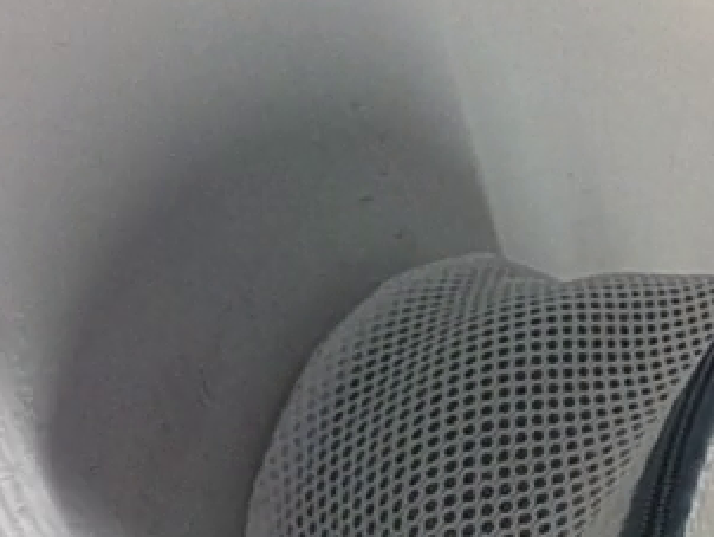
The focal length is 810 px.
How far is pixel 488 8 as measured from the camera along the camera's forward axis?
0.928 ft

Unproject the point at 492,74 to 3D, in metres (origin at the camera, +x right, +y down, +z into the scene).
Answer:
(0.049, -0.071, 0.285)

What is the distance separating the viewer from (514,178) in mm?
296

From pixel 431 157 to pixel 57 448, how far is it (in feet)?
0.49

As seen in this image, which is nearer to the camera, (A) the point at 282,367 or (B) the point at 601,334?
(B) the point at 601,334

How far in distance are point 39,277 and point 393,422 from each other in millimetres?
86

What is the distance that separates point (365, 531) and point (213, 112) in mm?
111

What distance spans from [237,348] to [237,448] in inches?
1.06

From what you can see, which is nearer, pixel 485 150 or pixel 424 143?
pixel 424 143

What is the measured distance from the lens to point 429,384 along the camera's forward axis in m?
0.18

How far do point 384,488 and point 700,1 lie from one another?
0.38 meters

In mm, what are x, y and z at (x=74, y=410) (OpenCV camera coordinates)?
(-67, 33, 180)

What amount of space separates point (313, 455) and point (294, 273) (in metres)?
0.06

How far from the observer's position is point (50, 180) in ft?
0.57

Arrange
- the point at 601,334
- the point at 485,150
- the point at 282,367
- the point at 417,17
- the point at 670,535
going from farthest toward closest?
the point at 485,150 > the point at 417,17 > the point at 282,367 > the point at 601,334 > the point at 670,535

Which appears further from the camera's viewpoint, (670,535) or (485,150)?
(485,150)

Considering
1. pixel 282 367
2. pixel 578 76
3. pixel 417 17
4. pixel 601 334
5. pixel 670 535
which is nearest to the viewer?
pixel 670 535

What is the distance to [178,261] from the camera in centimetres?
20.0

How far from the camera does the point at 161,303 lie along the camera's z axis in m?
0.20

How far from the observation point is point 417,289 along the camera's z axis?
20.9 cm

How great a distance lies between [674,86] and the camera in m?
0.40

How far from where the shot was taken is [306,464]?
185mm

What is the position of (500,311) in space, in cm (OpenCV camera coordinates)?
(3.4, 1.0, 18.8)
